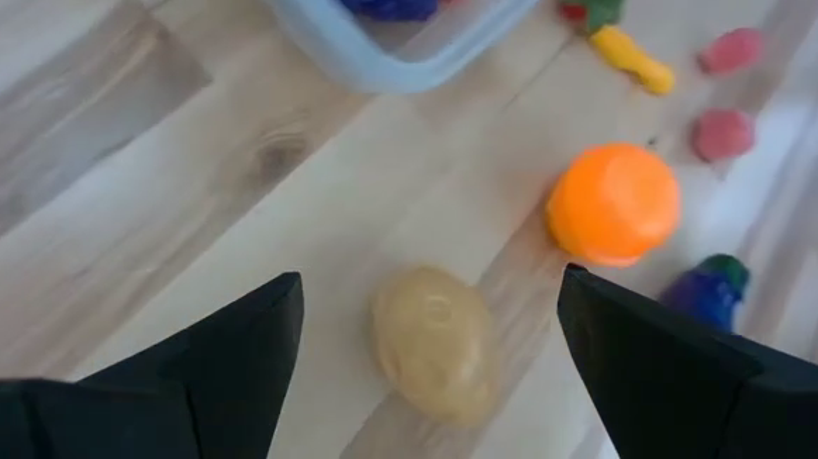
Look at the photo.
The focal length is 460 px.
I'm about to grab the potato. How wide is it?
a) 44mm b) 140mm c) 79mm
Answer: a) 44mm
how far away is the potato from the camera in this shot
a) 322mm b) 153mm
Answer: b) 153mm
